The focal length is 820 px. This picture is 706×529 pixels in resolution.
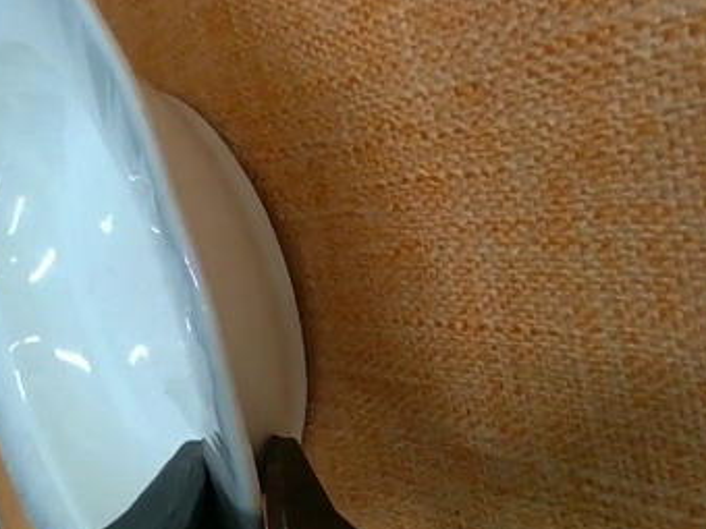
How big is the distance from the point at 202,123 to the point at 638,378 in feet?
0.315

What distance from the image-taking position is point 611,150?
0.101 m

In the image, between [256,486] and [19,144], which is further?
[19,144]

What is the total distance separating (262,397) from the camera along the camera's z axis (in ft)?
0.442

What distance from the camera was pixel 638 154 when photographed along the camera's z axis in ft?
0.323

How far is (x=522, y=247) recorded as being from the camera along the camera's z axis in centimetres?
11.4

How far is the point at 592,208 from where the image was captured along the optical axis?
105mm

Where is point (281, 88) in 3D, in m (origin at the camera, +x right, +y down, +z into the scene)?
(-0.013, -0.030, 0.145)

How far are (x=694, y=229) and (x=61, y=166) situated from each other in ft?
0.484

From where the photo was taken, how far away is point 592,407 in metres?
0.111

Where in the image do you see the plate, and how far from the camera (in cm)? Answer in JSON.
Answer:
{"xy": [82, 283], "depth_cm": 20.6}

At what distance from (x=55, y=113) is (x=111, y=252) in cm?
3.4

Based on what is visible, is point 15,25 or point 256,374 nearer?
point 256,374

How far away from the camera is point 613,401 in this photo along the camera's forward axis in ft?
0.356

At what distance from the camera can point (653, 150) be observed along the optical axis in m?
0.097

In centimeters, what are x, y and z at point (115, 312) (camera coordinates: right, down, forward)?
(-5.9, 1.2, 19.8)

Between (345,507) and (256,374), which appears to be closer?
(256,374)
